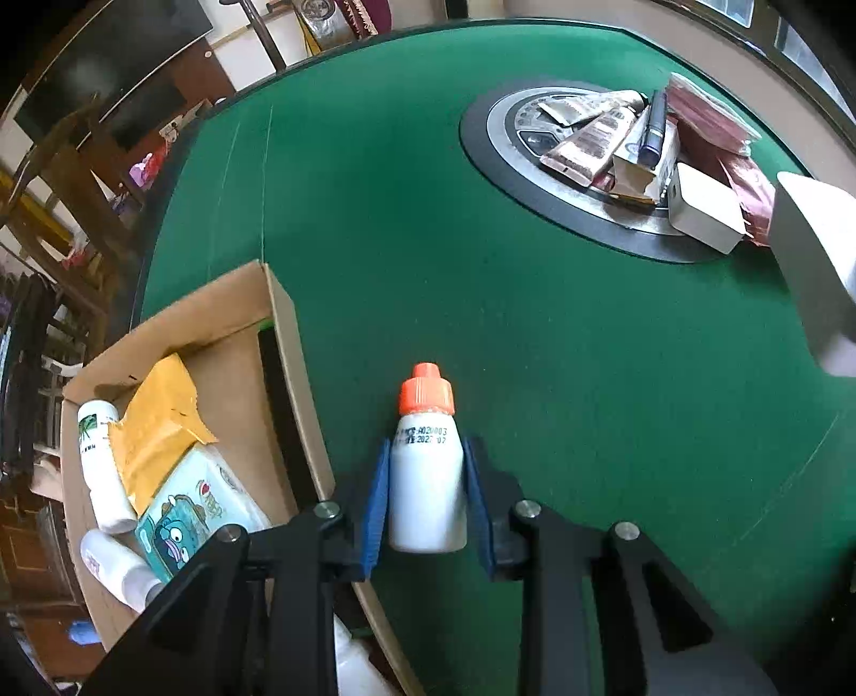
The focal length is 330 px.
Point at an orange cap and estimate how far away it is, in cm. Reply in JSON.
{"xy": [426, 390], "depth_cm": 12.2}
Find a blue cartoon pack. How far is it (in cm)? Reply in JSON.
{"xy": [200, 499], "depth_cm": 11.5}
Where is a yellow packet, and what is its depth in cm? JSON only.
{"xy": [161, 424], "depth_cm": 11.9}
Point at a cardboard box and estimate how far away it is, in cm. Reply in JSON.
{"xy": [212, 327], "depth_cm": 14.6}
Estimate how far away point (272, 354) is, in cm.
15.3
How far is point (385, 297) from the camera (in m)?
0.161
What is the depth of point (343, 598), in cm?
10.6
